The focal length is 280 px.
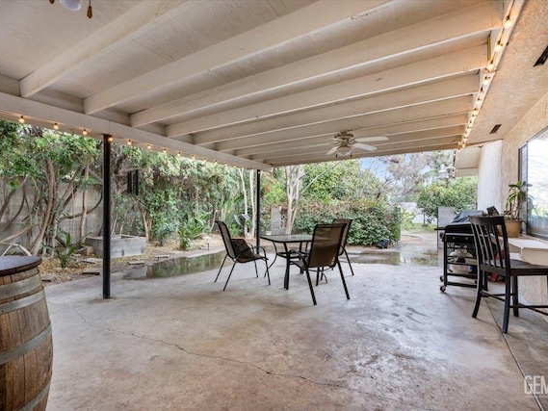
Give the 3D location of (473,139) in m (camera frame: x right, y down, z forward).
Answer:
(3.07, -1.03, 4.52)

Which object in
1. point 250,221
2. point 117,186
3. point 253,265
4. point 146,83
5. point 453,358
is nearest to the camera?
point 453,358

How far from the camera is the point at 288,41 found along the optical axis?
1.87 meters

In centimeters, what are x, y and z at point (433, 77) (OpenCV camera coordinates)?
(133, -107, 243)

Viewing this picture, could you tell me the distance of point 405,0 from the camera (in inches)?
68.6

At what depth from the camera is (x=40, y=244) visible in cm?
528

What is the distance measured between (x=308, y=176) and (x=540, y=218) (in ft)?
26.8

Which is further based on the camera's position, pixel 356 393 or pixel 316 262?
pixel 316 262

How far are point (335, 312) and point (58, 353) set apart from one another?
257 cm

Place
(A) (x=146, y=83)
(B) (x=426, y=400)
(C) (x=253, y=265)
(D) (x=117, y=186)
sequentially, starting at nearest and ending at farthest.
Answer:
1. (B) (x=426, y=400)
2. (A) (x=146, y=83)
3. (C) (x=253, y=265)
4. (D) (x=117, y=186)

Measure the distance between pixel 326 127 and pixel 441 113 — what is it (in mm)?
1412

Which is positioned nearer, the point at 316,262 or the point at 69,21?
the point at 69,21

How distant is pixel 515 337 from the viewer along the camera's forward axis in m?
2.59

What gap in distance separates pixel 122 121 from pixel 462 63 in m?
3.85

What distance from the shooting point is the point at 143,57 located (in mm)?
2355

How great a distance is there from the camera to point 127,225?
24.9ft

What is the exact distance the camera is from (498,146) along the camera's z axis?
5051 mm

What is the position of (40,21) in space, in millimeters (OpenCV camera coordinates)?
(-1599, -1259, 1876)

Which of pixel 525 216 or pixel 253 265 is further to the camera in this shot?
pixel 253 265

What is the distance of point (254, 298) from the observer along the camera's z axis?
357 centimetres

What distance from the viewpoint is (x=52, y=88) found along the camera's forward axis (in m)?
2.97

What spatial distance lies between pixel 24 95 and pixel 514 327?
209 inches

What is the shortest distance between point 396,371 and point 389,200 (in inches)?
490
